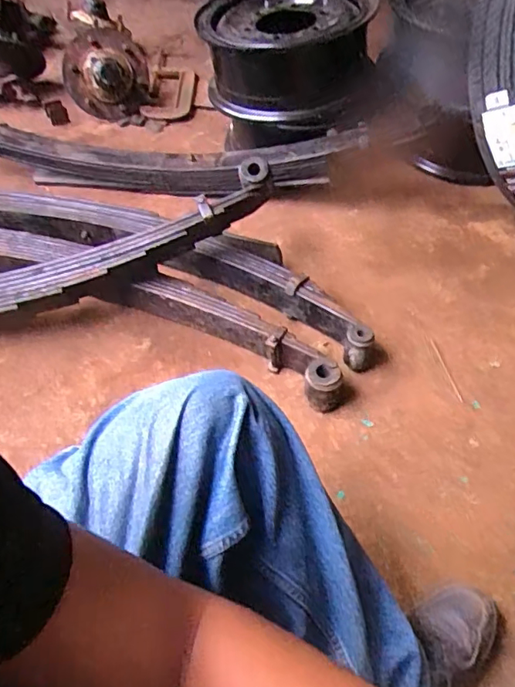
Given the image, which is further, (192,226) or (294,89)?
(294,89)

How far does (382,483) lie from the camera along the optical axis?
874 millimetres

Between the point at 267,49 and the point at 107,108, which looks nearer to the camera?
the point at 267,49

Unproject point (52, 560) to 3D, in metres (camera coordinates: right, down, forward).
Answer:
(-0.109, 0.115, 0.294)

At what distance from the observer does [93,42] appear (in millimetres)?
1438

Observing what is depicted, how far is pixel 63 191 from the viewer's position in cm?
137.2

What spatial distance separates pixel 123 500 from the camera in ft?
1.552

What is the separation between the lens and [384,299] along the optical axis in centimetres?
111.4

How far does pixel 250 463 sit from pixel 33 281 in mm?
675

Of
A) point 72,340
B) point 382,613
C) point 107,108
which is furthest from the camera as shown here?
point 107,108

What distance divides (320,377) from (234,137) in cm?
83.3

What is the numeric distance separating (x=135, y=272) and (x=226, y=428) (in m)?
0.657

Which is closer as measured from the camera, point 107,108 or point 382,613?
point 382,613

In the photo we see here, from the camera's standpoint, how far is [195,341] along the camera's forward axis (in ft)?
3.450

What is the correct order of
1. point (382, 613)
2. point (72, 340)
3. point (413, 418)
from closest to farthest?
point (382, 613) → point (413, 418) → point (72, 340)

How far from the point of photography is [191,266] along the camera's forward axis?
1.111 metres

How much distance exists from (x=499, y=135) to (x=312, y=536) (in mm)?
819

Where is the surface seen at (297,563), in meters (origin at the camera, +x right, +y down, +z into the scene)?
(0.040, 0.217, 0.536)

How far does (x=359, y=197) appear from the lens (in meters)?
1.251

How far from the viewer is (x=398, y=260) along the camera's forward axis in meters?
1.163

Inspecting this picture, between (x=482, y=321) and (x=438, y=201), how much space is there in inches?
14.48

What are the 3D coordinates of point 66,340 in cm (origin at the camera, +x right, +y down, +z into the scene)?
(-37.9, -0.6, 107.2)

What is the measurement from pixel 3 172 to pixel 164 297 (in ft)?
2.298
